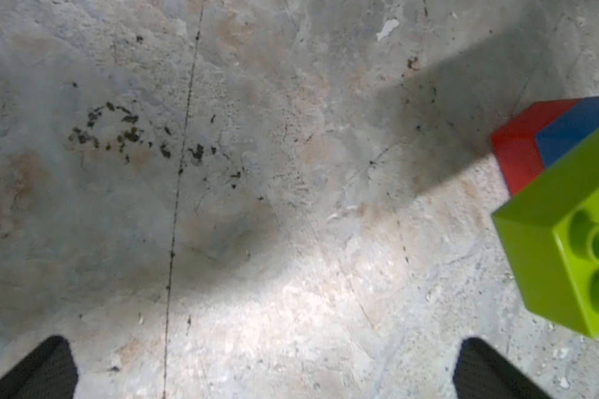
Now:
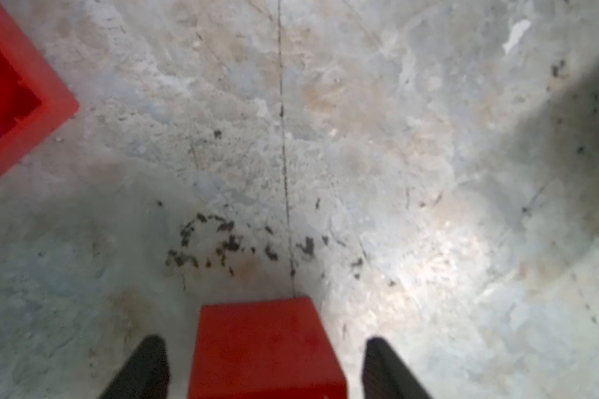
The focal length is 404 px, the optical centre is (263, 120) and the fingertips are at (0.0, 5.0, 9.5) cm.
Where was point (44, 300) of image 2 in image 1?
out of view
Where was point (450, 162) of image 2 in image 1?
[323, 112]
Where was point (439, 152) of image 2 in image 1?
[316, 102]
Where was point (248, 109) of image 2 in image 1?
[169, 26]
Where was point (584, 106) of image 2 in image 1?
[426, 95]
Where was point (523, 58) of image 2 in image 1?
[389, 47]
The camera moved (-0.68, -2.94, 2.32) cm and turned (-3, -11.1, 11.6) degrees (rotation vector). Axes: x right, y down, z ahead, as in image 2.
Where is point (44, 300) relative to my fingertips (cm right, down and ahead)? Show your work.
Match in image 1: out of view, so can't triangulate
Estimated depth ≈ 11.0 cm
Right of the camera ≈ -6.0 cm
Down from the camera ≈ 4.6 cm
From the fingertips = (right, down, depth) − fingertips = (-6.0, 4.6, 11.0) − (0.0, 5.0, 9.5) = (-6.0, -0.4, 1.5) cm
Would closing now pinch that exact spot? no
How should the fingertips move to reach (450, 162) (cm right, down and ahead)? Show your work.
Match in image 1: (323, 112)
Lens distortion: small
Without the rotation = (323, 112) rotated by (3, 11.1, -11.6) degrees = (401, 69)
Parallax in y = 69 − 162 = -93 px
Pixels from centre = 69 − 120 = -51 px
Depth = (focal length × move down − pixels from centre × move ahead) ÷ parallax = (404 × (-2.94) − (-51) × 2.32) ÷ (-93) = (-1187.76 − (-118.32)) ÷ (-93) = -1069.44 ÷ (-93) = 11.5 cm
Right of the camera = (x − centre x) × depth ÷ focal length = (450 − 263) × 11.5 ÷ 404 = 5.3 cm
Down from the camera = (y − centre y) × depth ÷ focal length = (162 − 120) × 11.5 ÷ 404 = 1.2 cm
From the fingertips = (right, down, depth) − fingertips = (5.3, 1.2, 11.5) − (0.0, 5.0, 9.5) = (5.3, -3.8, 2.0) cm
Would closing now pinch that exact spot? no
